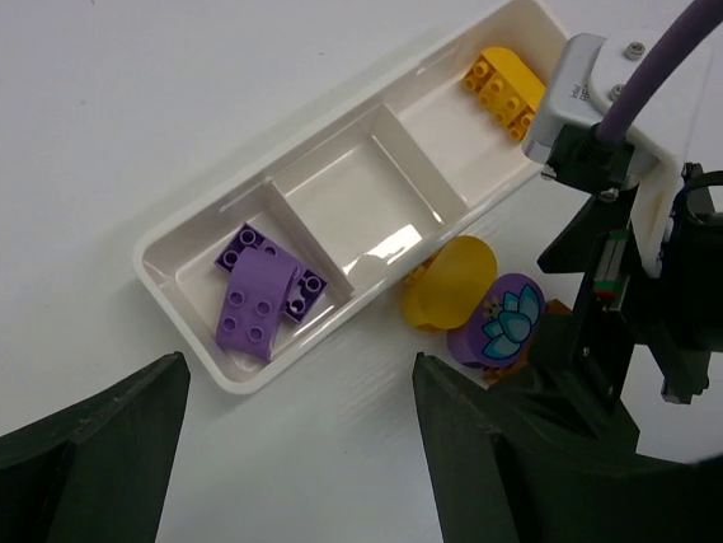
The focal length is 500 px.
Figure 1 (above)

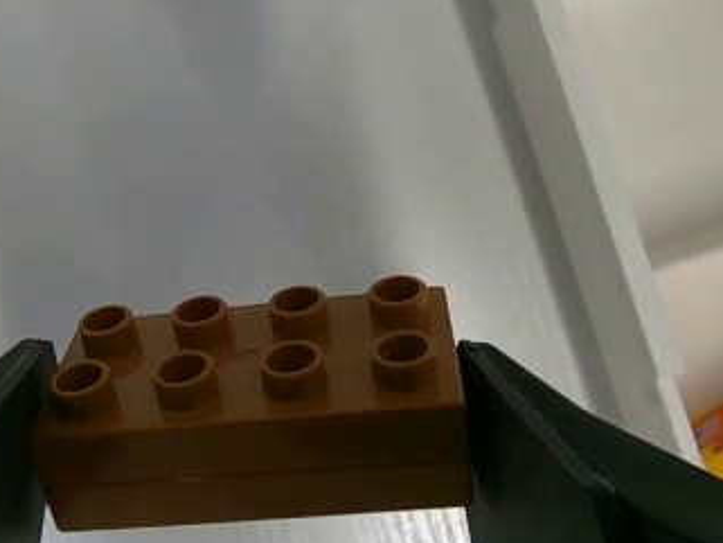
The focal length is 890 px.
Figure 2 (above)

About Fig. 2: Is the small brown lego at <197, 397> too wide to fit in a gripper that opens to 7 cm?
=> No
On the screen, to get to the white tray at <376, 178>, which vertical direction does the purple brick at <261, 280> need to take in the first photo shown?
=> Up
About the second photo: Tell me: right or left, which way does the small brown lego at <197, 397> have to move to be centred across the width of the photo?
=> Right
